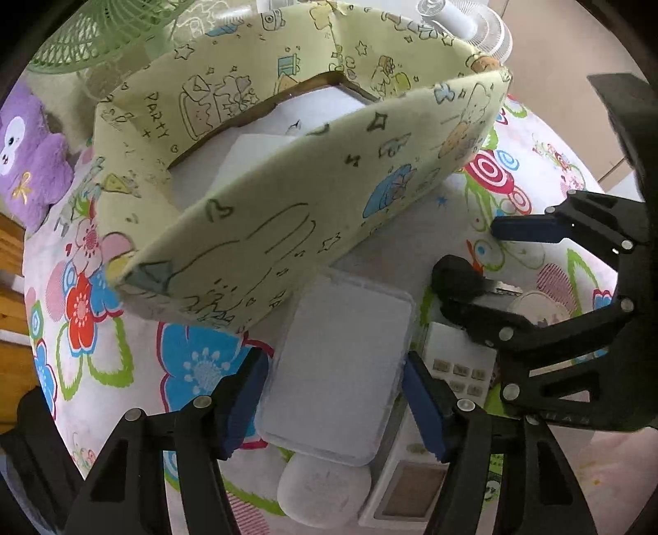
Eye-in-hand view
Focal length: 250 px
What's the z-distance of the frosted white rectangular plastic box at (343, 370) from the camera, in inches? Number only.
=> 4.0
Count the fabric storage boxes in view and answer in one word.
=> One
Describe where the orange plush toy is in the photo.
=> The plush toy at the left edge is purple, not orange.
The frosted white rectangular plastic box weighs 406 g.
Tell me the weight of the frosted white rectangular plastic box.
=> The frosted white rectangular plastic box weighs 406 g.
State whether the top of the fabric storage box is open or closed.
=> Open at the top
